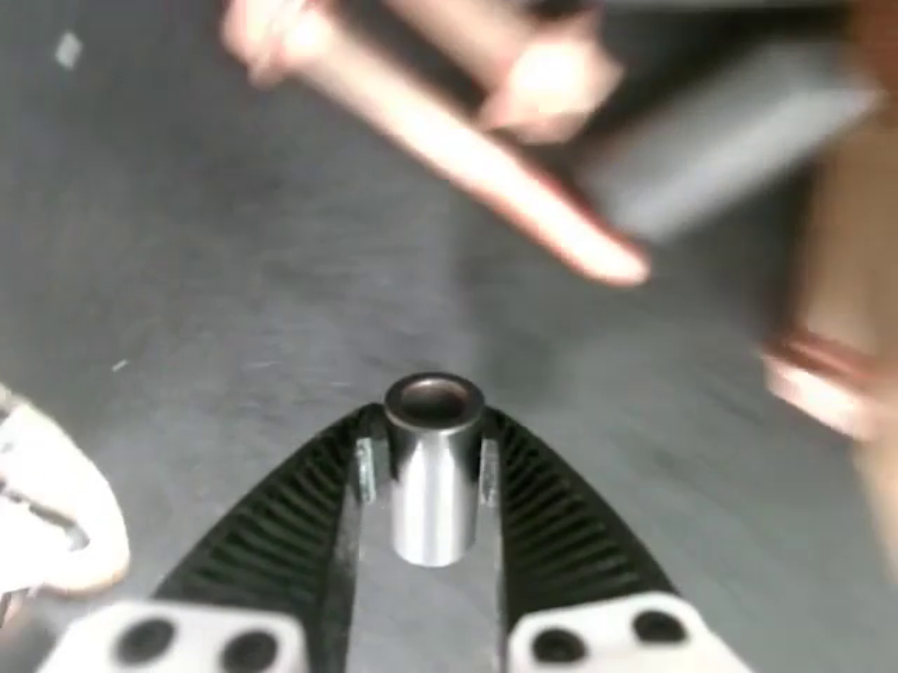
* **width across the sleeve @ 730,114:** 2.2 cm.
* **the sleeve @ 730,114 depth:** 10.4 cm.
